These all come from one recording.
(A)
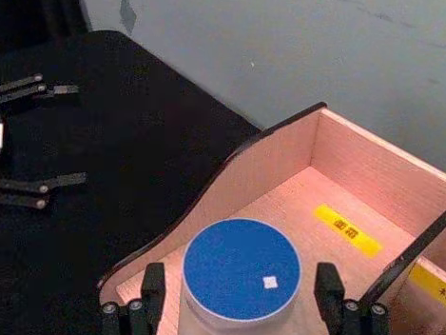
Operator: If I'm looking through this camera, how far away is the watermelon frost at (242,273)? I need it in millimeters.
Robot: 143 millimeters.
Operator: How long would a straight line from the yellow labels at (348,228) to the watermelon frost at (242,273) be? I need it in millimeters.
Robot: 136 millimeters.
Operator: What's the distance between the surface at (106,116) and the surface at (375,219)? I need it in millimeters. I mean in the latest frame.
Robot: 381 millimeters.
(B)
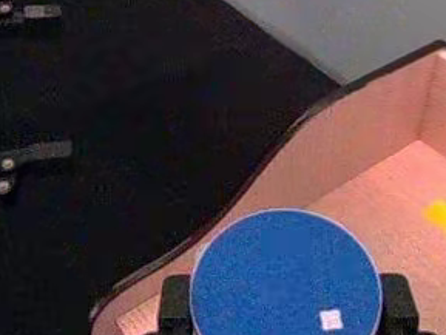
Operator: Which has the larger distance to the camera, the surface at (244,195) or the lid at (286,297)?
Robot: The surface at (244,195).
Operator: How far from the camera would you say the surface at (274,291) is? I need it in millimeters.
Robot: 147 millimeters.
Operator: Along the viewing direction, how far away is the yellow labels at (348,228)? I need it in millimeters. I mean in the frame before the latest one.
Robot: 254 millimeters.
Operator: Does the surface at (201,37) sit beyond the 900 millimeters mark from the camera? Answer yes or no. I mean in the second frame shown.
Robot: No.
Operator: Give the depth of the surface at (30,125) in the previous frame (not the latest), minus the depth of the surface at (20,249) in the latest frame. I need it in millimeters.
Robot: 123 millimeters.
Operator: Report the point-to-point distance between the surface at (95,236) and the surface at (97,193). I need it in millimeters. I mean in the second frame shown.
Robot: 37 millimeters.
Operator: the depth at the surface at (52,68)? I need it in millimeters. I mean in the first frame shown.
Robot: 623 millimeters.
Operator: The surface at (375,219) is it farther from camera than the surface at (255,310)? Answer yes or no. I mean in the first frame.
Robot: Yes.
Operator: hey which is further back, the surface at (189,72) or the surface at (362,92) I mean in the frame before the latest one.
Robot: The surface at (189,72).
